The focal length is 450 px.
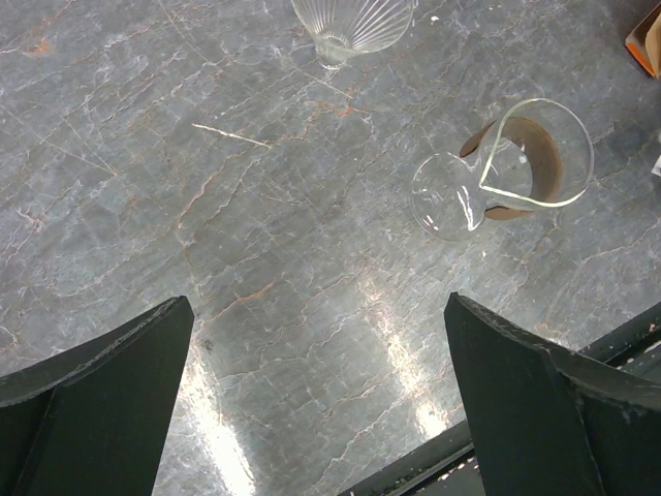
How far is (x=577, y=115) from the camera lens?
0.459 meters

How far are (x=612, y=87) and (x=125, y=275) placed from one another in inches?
20.28

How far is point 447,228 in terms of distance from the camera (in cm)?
41.5

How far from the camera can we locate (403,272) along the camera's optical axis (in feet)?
1.316

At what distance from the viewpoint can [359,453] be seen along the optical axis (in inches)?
14.81

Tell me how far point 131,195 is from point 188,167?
5.1 centimetres

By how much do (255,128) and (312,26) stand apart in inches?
4.33

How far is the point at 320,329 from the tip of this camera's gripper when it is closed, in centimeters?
23.7

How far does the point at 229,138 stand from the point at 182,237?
0.093m

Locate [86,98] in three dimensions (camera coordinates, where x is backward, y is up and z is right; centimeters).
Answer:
(-36.0, 12.3, -20.1)

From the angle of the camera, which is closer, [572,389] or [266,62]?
[572,389]

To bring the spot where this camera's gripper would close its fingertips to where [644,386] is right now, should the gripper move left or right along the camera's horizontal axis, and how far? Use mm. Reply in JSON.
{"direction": "right", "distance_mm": 60}

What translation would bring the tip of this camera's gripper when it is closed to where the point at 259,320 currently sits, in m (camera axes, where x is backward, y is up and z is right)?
(-0.221, -0.042, -0.055)

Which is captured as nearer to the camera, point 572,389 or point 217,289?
point 572,389

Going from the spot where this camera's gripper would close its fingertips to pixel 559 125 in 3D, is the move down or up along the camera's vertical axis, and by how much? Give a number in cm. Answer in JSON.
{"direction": "up", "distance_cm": 10.3}

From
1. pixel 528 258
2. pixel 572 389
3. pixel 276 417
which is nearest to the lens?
pixel 572 389

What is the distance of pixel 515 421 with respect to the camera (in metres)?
0.097

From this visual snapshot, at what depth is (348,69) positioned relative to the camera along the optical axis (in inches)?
16.20

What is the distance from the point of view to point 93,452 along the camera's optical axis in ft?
0.276

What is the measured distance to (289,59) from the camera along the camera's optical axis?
401 millimetres

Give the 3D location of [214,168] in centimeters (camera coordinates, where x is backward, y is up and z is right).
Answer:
(-37.6, 6.7, -9.9)

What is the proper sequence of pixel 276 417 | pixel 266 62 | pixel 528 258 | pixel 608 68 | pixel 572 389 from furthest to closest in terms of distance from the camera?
1. pixel 608 68
2. pixel 528 258
3. pixel 266 62
4. pixel 276 417
5. pixel 572 389

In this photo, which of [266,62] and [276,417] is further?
[266,62]

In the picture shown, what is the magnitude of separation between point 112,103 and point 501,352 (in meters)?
0.370

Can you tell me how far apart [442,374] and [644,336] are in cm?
22.4

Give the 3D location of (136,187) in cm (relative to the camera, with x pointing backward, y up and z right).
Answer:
(-36.1, 4.9, -15.9)

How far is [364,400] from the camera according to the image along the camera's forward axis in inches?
15.03
